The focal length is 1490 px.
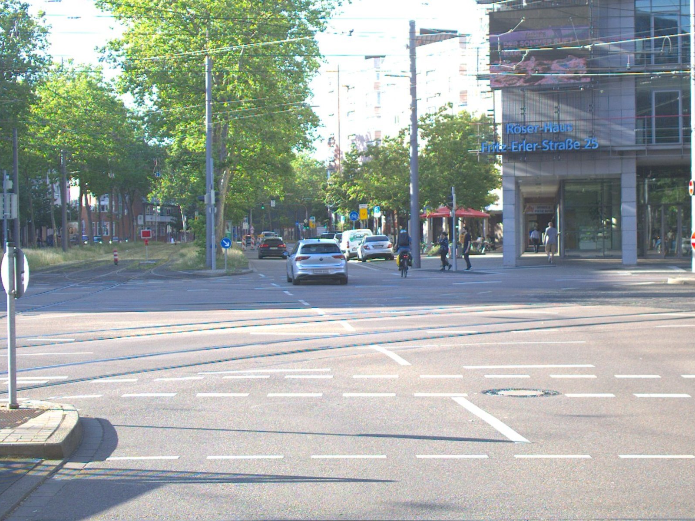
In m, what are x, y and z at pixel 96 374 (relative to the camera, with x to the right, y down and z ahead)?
(-2.87, 1.30, 17.01)

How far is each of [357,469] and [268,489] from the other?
3.09 feet

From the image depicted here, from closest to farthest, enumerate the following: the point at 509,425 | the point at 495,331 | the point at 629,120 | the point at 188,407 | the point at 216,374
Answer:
1. the point at 509,425
2. the point at 188,407
3. the point at 216,374
4. the point at 495,331
5. the point at 629,120

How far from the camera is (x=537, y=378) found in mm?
15960

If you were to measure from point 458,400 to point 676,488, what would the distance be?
4863mm

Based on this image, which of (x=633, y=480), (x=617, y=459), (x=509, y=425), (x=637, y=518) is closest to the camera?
(x=637, y=518)

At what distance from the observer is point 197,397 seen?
14.1 meters

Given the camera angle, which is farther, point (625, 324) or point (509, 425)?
point (625, 324)

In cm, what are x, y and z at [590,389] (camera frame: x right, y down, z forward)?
(244, 129, 1496)

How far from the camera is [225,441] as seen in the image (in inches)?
443

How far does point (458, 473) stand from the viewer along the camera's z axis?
31.6ft

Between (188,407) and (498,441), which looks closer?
(498,441)

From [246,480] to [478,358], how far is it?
30.2 feet

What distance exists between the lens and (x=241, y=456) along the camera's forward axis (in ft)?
34.4

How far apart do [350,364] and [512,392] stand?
3.49 metres

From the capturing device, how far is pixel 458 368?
17.0 m

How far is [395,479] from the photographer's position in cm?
943

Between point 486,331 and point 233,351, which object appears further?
point 486,331

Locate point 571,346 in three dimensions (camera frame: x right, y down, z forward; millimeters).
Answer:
(2991, 1139, 19880)

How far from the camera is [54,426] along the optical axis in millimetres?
11162

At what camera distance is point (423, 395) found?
46.8ft

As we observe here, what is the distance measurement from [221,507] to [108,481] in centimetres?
123

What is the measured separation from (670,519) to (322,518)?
6.24 ft
